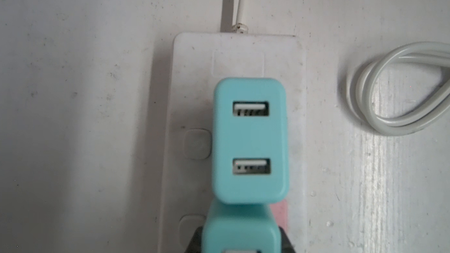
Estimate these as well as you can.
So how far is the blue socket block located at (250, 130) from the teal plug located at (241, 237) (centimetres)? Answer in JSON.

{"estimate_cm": 3.2}

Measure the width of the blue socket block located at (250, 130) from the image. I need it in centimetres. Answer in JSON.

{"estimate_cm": 2.5}

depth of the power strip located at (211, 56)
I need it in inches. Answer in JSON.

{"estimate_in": 4.9}

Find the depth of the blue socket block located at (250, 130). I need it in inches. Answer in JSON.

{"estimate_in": 2.9}

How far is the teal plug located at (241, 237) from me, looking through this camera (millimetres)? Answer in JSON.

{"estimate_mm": 69}

